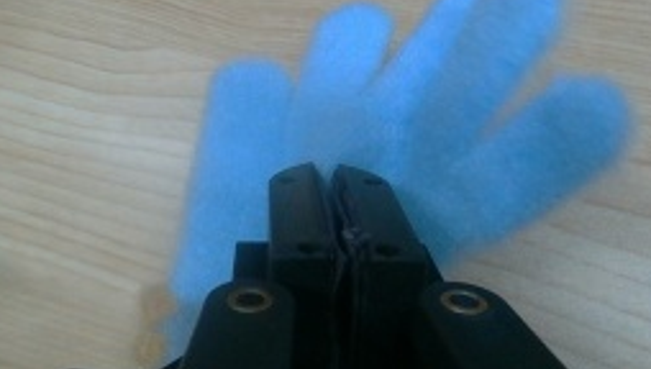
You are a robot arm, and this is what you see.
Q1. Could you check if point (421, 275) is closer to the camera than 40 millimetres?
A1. No

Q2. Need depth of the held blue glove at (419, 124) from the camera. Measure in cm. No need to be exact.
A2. 16 centimetres

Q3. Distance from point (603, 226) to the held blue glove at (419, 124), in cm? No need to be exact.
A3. 5 centimetres

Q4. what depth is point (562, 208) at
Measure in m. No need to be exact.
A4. 0.15 metres

